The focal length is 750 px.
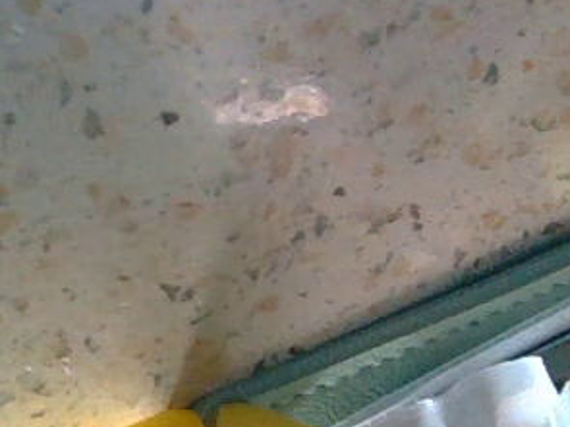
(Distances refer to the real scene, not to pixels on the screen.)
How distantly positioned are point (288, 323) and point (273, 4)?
0.131ft

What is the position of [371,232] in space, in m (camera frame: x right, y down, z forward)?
(0.010, 0.002, 0.088)

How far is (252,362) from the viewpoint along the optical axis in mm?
92

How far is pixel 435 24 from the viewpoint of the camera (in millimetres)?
75

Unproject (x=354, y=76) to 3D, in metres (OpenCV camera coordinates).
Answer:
(0.007, -0.013, 0.074)

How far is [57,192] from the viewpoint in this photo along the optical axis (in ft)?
0.22

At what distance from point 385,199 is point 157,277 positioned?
2.7 centimetres

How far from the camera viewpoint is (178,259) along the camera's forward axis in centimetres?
7.8

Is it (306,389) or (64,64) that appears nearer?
(64,64)

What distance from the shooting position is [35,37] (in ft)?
0.19

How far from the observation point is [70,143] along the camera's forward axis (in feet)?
0.21

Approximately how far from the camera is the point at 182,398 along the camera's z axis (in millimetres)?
90

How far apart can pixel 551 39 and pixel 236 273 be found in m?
0.04

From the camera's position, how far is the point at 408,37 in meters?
0.07

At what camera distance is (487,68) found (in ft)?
0.27

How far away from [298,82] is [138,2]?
18mm

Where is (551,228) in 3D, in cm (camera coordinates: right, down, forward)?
(3.4, 0.2, 10.2)

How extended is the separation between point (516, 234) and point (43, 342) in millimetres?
60

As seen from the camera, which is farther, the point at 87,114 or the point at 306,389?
the point at 306,389

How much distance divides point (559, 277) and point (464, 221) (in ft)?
0.06

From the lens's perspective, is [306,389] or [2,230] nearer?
[2,230]
